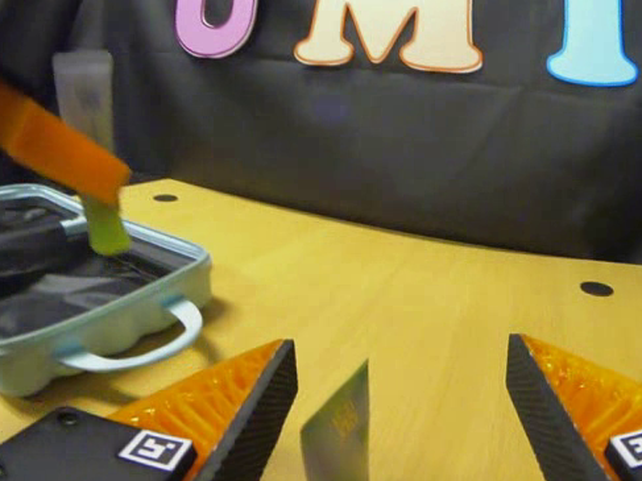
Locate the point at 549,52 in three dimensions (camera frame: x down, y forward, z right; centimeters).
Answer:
(-36.3, 58.0, 39.2)

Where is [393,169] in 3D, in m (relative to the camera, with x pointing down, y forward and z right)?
(-0.150, 0.766, 0.135)

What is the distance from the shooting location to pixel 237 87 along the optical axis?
81.4 centimetres

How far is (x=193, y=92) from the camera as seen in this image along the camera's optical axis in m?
0.86

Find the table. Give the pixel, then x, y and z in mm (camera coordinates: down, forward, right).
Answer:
(430, 293), at (86, 563, 147)

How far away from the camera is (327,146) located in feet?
2.62

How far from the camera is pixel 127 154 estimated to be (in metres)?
1.00

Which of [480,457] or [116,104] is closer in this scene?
[480,457]

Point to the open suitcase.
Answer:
[54, 293]

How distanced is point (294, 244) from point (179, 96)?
1.619ft

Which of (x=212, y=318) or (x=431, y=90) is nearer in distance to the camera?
(x=212, y=318)

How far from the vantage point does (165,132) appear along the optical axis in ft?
3.04

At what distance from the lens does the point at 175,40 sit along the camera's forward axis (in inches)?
32.72

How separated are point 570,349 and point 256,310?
37.0 cm

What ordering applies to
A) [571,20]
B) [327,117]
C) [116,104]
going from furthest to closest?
[116,104]
[327,117]
[571,20]

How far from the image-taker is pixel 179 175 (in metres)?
0.97

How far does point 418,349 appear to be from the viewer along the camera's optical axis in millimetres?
437

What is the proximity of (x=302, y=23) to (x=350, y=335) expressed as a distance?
0.65 m

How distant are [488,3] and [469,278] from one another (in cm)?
55.0
